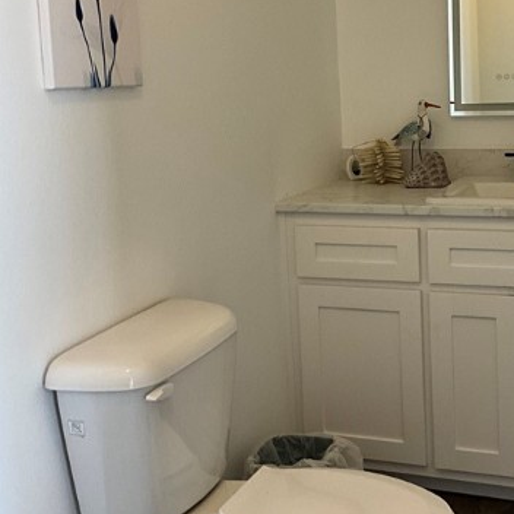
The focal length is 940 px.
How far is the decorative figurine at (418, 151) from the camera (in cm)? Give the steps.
Opposite edges: (419, 100), (432, 189)
Actual size: about 28.5 cm
Size in pixels = sqrt((432 - 419)^2 + (189 - 100)^2) = 90 px
Distance = focal length * actual size / size in pixels = 940 * 28.5 / 90 = 297.7 cm
